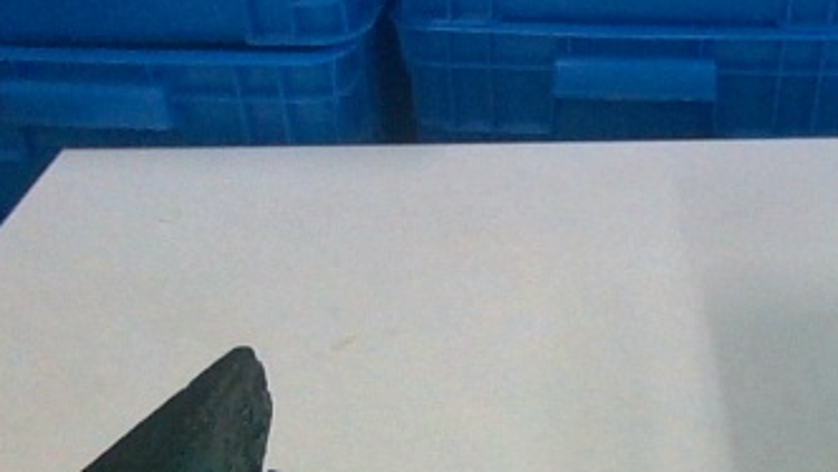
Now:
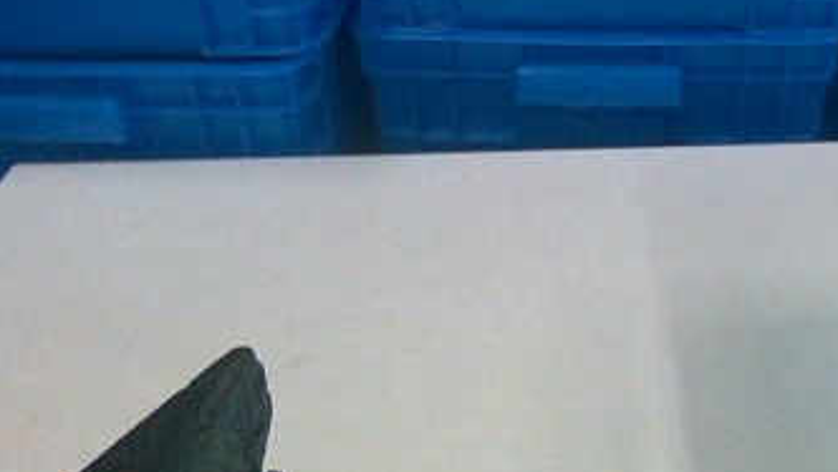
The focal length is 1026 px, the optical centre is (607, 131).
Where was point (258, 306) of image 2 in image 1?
[296, 291]
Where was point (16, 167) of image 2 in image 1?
[63, 153]
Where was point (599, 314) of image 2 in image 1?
[637, 303]
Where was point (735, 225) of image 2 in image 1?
[771, 218]
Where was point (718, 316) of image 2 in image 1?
[755, 307]
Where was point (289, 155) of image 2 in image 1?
[329, 144]
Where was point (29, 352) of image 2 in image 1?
[80, 331]
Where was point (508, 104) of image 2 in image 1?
[544, 97]
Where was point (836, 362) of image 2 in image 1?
out of view
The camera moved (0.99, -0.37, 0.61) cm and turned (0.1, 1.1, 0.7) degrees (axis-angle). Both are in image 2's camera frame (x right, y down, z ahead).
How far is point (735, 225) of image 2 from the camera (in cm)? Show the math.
Match in image 1: (771, 218)
Lens distortion: small
Without the rotation = (771, 218) rotated by (-0.1, -1.1, -0.7) degrees = (752, 218)
Shift in x = 752 − 735 = 17 px
Pixels from centre = 752 − 607 = 145 px
Depth = (focal length × move right − pixels from centre × move ahead) ÷ shift = (1026 × 0.99 − 145 × 0.61) ÷ 17 = (1015.74 − 88.45) ÷ 17 = 927.29 ÷ 17 = 54.5 cm
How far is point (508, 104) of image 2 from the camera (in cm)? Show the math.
Match in image 1: (544, 97)
Lens distortion: small
Without the rotation = (544, 97) rotated by (-0.1, -1.1, -0.7) degrees = (524, 100)
Shift in x = 524 − 508 = 16 px
Pixels from centre = 524 − 607 = -83 px
Depth = (focal length × move right − pixels from centre × move ahead) ÷ shift = (1026 × 0.99 − (-83) × 0.61) ÷ 16 = (1015.74 − (-50.63)) ÷ 16 = 1066.37 ÷ 16 = 66.6 cm
